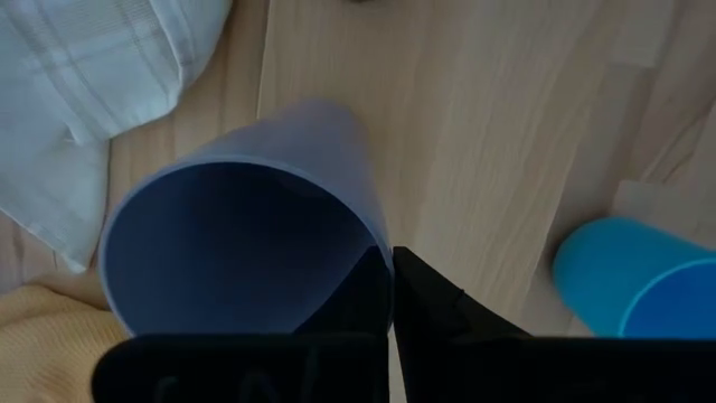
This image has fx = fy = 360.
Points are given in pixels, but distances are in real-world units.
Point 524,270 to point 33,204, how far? 35.0 centimeters.
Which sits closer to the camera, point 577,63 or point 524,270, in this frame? Point 577,63.
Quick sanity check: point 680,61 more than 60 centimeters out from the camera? No.
